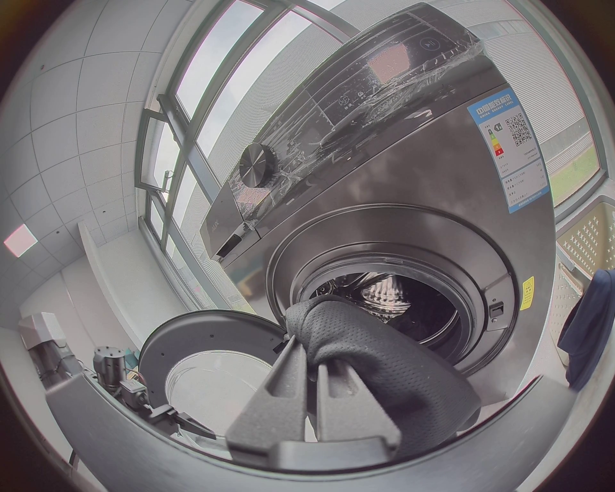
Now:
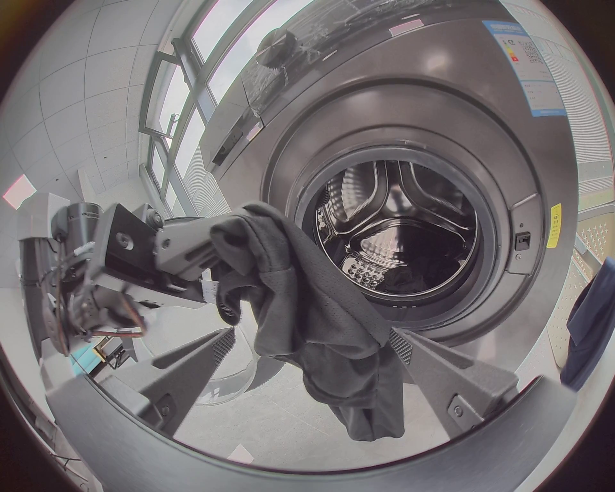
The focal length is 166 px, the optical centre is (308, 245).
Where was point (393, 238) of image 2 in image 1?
[390, 286]
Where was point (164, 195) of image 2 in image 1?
[164, 246]
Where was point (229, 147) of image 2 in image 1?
[231, 246]
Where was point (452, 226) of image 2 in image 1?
hidden
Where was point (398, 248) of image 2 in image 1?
[396, 292]
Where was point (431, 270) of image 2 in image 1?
[428, 314]
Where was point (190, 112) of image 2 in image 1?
[182, 169]
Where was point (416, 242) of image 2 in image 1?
[412, 287]
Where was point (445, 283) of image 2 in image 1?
[439, 334]
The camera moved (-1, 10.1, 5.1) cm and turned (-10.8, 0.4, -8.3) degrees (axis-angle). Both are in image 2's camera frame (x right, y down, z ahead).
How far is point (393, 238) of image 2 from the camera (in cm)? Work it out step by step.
Same point in image 1: (390, 286)
Lens distortion: too large to triangulate
Estimated depth ~ 49.7 cm
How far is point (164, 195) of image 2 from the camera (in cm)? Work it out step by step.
Same point in image 1: (164, 246)
Lens distortion: too large to triangulate
Estimated depth ~ 266.0 cm
